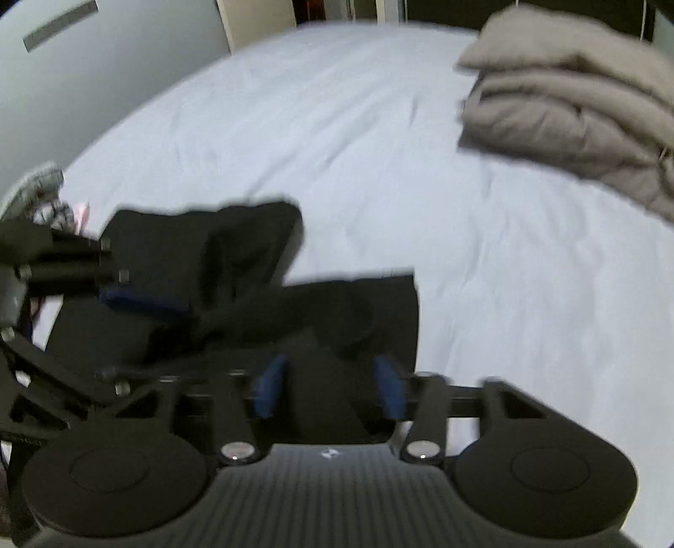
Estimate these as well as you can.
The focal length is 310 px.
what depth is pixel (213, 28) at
approx. 1.377 meters
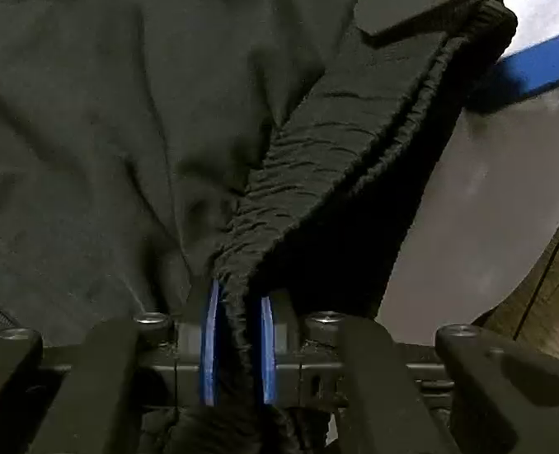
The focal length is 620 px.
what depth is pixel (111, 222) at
approx. 0.199 meters
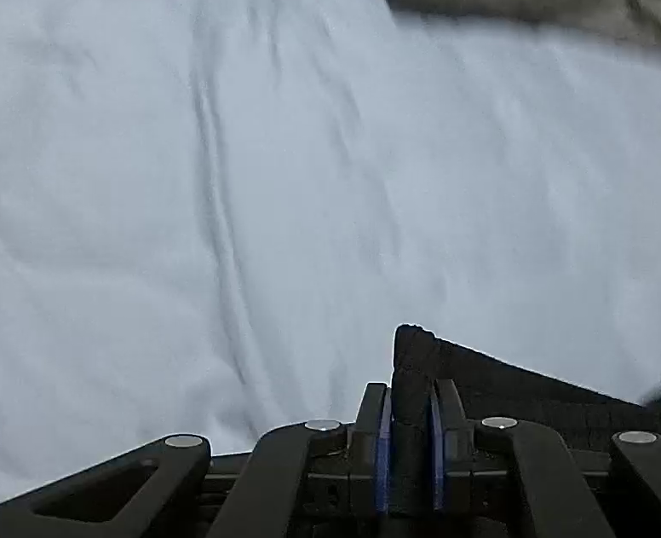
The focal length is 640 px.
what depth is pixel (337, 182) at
approx. 0.406 meters
